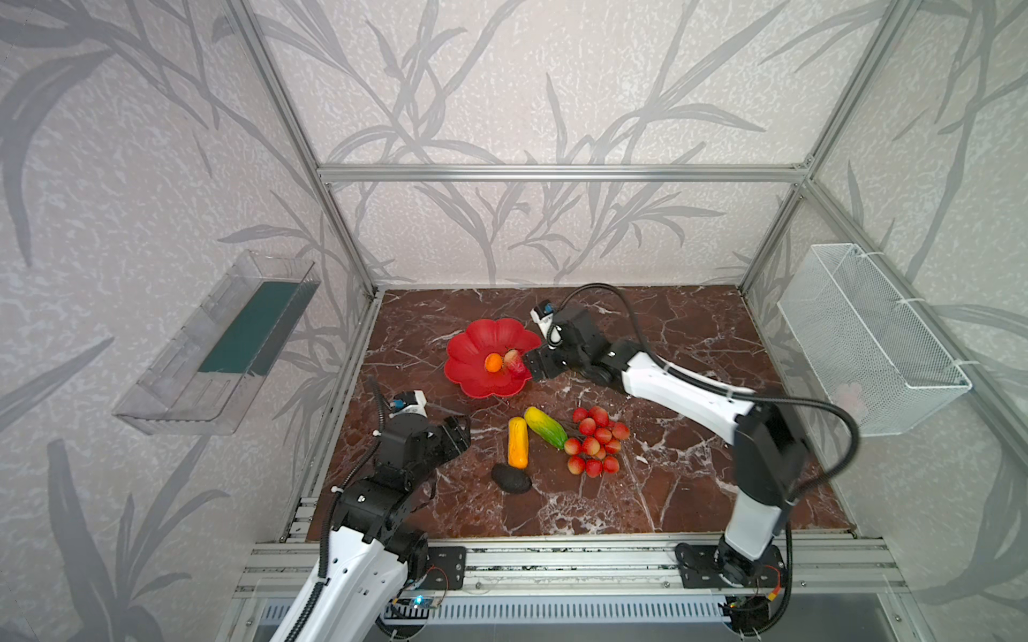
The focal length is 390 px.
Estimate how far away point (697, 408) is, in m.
0.53
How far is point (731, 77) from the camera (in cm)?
82.8
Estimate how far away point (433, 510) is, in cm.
82.6
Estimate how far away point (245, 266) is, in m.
0.77
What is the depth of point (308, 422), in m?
0.96
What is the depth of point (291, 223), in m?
0.90
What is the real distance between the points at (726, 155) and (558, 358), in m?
0.67
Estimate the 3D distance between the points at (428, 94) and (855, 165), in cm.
93.7
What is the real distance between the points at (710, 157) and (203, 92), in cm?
103.0
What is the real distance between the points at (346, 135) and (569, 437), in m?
0.86
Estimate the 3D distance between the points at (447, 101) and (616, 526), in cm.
97.1
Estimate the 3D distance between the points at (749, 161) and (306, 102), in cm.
102.8
